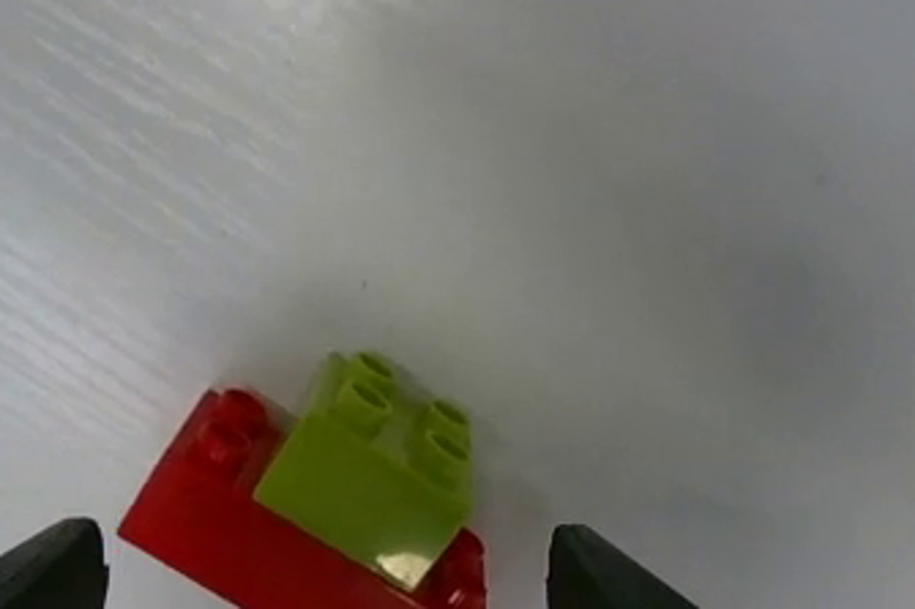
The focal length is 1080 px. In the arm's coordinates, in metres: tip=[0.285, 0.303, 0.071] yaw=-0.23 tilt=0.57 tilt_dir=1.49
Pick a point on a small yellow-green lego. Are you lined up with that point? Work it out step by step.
Small yellow-green lego: at (372, 468)
Spot straight below the gripper: (341, 482)
Error right in the image ~ 0.004 m
Error up in the image ~ 0.003 m
Image right, in the arm's axes = (cos(yaw), sin(yaw)) = (cos(-0.23), sin(-0.23)) = (0.974, -0.228)
Image up, in the arm's axes = (-sin(yaw), cos(yaw)) = (0.228, 0.974)
Move = error right * image right + error up * image up = 0.004 * (0.974, -0.228) + 0.003 * (0.228, 0.974) = (0.005, 0.002) m
Goal = tip + move = (0.285, 0.303) + (0.005, 0.002) = (0.290, 0.305) m
Length of the move = sqrt(0.005**2 + 0.002**2) = 0.005 m
Lined up (within 0.02 m)? 0.005 < 0.02, so yes
